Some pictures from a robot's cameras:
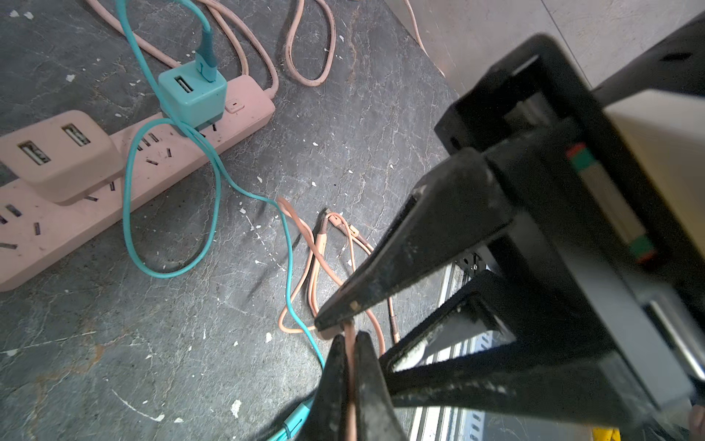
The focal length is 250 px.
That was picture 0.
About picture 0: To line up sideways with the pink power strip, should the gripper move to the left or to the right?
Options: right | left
left
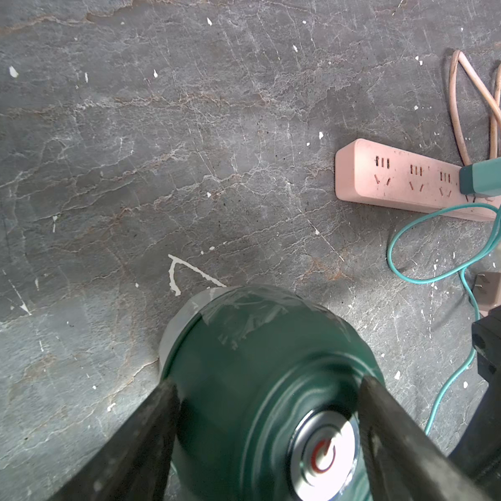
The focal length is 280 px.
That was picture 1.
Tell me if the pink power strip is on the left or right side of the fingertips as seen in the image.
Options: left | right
right
